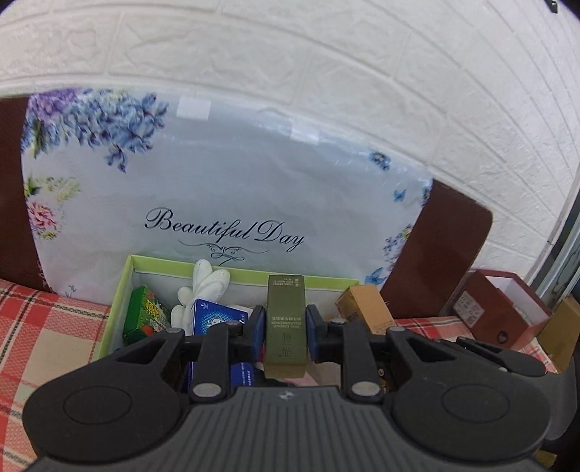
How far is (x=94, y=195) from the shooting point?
0.214 m

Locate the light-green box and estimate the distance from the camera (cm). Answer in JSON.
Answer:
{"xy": [120, 291], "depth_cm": 20.9}

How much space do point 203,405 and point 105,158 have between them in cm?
24.2

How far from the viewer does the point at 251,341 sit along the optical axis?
3.93 inches

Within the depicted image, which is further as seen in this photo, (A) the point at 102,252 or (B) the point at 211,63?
(A) the point at 102,252

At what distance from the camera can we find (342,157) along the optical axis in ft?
0.857

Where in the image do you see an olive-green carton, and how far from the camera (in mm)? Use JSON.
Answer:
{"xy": [285, 320], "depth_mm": 138}

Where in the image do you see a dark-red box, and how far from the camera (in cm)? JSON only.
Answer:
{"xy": [497, 312], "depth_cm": 39.4}

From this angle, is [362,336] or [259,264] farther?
[259,264]

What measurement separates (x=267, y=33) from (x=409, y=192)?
24.1 centimetres

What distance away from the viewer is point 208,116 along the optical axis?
8.33 inches

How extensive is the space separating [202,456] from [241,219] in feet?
0.807

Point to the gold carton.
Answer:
(366, 307)

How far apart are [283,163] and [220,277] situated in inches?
5.01

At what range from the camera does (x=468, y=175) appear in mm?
340

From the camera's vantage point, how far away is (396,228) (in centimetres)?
32.9

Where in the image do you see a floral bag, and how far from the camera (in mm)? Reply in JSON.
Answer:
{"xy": [218, 189], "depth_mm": 249}

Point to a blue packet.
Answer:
(214,320)

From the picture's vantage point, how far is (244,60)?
207mm

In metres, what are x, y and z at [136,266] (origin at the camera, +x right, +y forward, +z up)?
(-0.159, 0.255, -0.022)

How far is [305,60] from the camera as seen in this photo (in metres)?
0.218

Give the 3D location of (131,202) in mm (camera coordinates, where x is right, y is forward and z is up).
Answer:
(-152, 231, 42)

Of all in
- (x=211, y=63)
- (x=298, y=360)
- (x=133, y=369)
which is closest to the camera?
(x=133, y=369)
